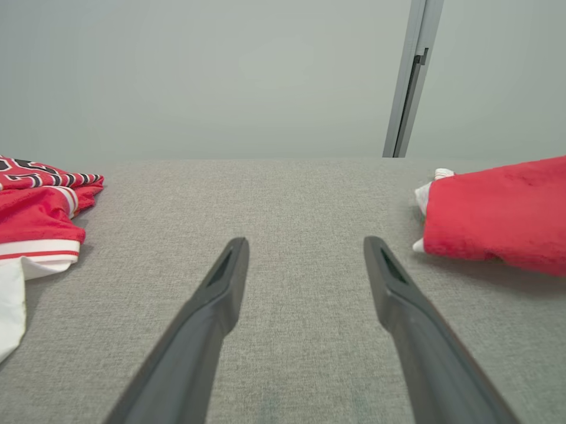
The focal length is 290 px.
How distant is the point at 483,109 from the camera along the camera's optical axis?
654 millimetres

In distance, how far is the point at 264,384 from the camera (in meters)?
0.167

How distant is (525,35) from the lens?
556 mm

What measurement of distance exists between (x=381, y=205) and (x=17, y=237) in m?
0.313

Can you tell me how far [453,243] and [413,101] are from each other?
55.3 cm

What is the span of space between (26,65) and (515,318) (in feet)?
2.858

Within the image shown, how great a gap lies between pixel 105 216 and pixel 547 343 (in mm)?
383

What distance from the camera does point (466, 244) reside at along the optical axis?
0.206 metres

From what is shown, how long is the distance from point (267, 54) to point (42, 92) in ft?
1.558

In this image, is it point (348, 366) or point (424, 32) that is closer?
point (348, 366)

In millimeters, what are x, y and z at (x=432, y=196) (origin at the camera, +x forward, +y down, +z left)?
(244, -13, -130)

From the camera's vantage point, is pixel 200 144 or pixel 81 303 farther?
pixel 200 144

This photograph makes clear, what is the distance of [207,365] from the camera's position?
0.227 feet

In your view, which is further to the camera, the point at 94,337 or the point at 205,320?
the point at 94,337

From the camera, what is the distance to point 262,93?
631mm

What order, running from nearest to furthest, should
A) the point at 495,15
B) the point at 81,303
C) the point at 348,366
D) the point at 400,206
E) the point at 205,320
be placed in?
1. the point at 205,320
2. the point at 348,366
3. the point at 81,303
4. the point at 400,206
5. the point at 495,15

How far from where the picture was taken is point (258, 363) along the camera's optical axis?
0.176 meters

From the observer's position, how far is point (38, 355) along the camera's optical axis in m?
0.186

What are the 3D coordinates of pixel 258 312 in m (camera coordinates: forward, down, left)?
(0.201, 0.069, 0.017)

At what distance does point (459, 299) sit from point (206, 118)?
2.004ft

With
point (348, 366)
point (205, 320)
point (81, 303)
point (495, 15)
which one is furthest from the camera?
point (495, 15)

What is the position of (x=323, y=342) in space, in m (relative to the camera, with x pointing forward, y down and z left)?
(0.183, 0.082, -0.026)

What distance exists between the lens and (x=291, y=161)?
420mm
